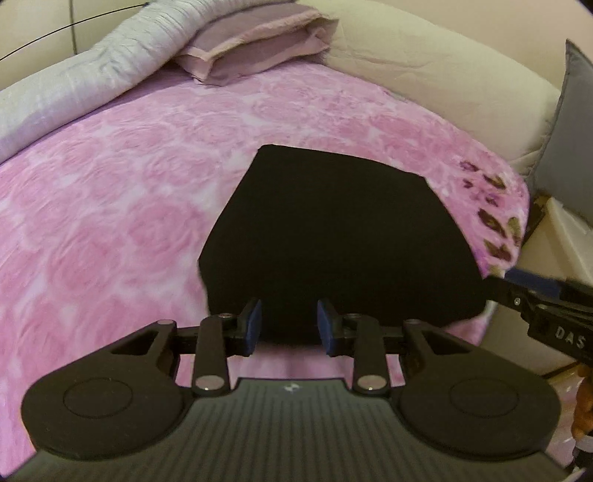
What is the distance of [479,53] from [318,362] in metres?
0.799

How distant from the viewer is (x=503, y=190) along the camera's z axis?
425 mm

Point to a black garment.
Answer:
(334, 237)

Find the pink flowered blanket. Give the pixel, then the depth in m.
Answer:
[111,208], 0.326 m

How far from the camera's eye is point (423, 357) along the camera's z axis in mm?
68

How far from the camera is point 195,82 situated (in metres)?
0.623

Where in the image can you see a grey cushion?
(571, 148)

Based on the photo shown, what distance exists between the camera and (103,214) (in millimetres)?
315

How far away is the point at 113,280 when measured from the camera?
252 millimetres

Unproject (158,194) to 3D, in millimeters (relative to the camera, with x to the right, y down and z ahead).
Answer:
(-184, -61, 350)

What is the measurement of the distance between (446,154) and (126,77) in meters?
0.751

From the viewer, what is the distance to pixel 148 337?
8.3 centimetres

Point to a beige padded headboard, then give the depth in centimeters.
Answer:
[426, 74], 58.7 centimeters

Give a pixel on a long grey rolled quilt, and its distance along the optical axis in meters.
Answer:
[93,74], 0.454 meters

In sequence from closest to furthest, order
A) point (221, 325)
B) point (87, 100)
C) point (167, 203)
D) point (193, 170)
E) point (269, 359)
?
point (221, 325), point (269, 359), point (167, 203), point (193, 170), point (87, 100)

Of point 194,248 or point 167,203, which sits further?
point 167,203

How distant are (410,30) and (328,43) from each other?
277 millimetres

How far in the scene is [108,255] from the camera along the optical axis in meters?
0.275

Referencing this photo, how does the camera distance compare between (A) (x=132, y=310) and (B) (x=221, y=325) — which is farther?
(A) (x=132, y=310)

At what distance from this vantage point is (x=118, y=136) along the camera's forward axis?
1.451 ft

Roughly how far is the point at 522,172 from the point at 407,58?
43.2cm

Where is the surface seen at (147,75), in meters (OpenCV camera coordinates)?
(-0.371, -0.419, 0.554)
